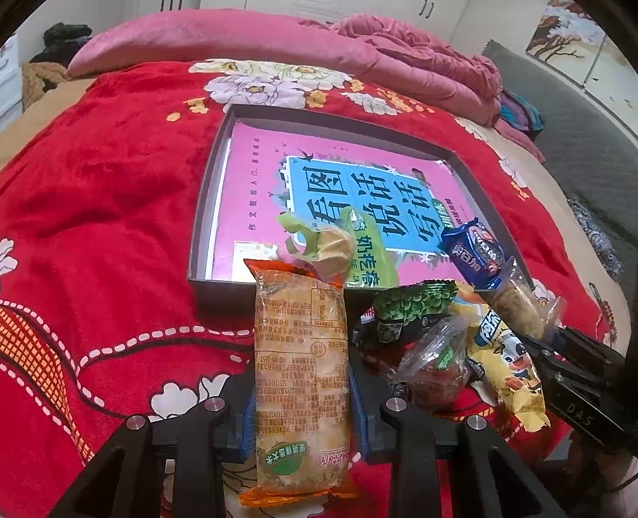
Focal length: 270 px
[request] Could you estimate how far the dark green pack located at 409,312 is from the camera?
[reply] 4.9 inches
[request] what is distance between the surface at 491,323 and the dark green pack located at 409,312
[reply] 2.1 inches
[request] Given the surface at 234,394 and the grey box located at 210,181, return the one farther from the camera.
[reply] the grey box located at 210,181
[request] How far is the red flowered blanket located at 96,203 from where the picture was taken?
[reply] 6.5 inches
[request] Between the surface at 491,323 and the orange-edged rice cracker pack located at 301,377, which is at greater depth?
[reply] the surface at 491,323
[request] How much distance separates the camera from the surface at 275,438?
[reply] 3.1 inches
